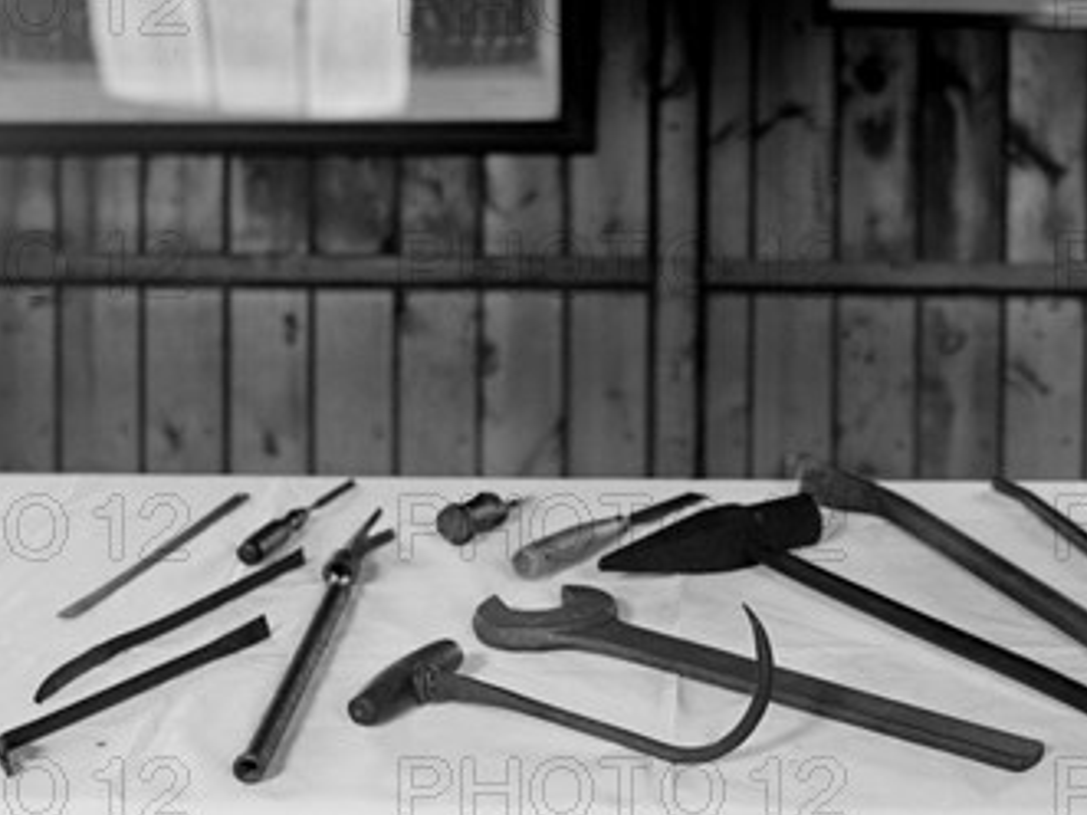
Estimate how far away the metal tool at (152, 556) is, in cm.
169.7
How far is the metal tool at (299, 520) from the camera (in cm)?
171.6
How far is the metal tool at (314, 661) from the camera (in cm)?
147.4
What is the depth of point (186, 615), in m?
1.542
